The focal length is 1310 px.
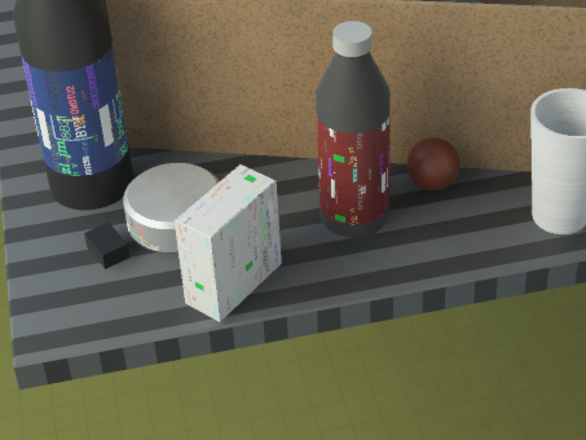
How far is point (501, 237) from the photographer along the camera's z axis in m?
1.10

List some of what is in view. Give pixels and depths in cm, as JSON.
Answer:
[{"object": "ball", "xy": [434, 163], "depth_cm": 112.1}, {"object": "box", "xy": [229, 242], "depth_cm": 100.8}, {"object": "block", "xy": [106, 245], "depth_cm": 109.3}]

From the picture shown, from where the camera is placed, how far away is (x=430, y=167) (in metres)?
1.12

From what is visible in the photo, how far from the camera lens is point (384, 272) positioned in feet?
3.54

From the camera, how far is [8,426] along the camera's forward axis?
2.00 m

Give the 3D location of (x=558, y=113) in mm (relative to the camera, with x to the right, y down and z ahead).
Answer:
(219, -88, 1082)

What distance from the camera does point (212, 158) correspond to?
3.931ft

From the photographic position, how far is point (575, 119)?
1.08 m

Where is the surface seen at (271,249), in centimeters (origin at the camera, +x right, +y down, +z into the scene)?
(-1.8, 2.4, 106.6)

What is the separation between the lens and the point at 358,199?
3.554 ft

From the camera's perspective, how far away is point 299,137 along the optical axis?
1178 mm
